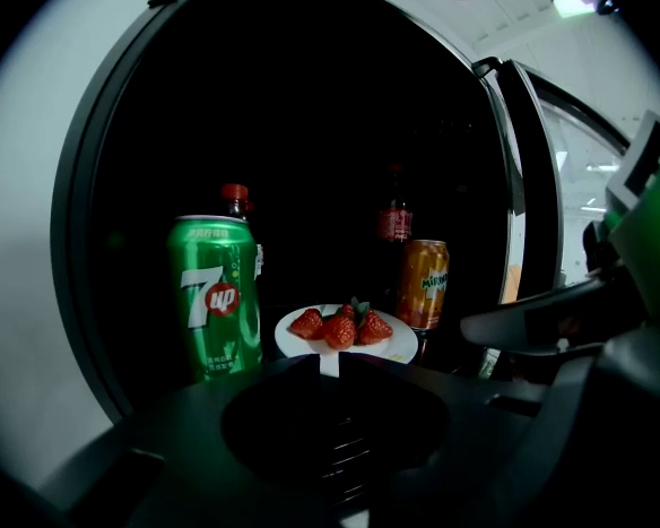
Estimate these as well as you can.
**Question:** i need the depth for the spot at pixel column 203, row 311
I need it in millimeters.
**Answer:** 76 mm, roughly.

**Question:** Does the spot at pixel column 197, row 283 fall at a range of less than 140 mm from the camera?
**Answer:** Yep.

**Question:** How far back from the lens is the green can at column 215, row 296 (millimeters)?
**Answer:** Around 78 mm.

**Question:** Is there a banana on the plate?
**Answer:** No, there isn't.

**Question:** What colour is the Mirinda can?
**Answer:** Orange

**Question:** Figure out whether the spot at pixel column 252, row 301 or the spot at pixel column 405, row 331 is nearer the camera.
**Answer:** The closer one is the spot at pixel column 252, row 301.

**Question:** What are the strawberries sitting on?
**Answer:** A white plate

